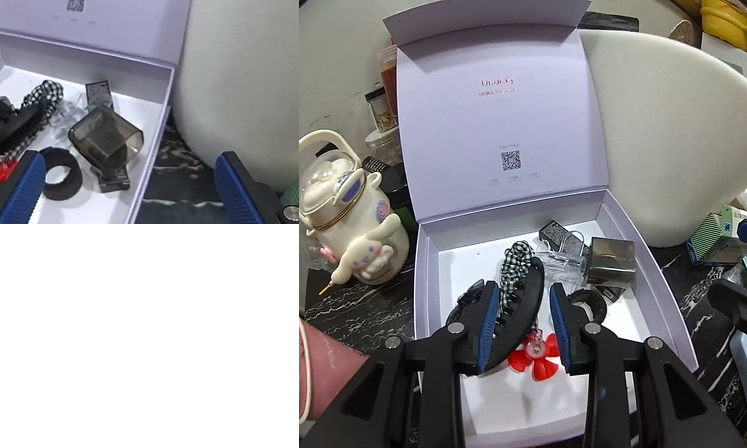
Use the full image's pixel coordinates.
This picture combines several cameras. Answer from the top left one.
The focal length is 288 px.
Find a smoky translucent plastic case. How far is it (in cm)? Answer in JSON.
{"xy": [106, 132], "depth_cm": 22.0}
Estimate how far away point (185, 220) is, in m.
0.22
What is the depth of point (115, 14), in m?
0.27
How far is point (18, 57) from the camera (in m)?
0.33
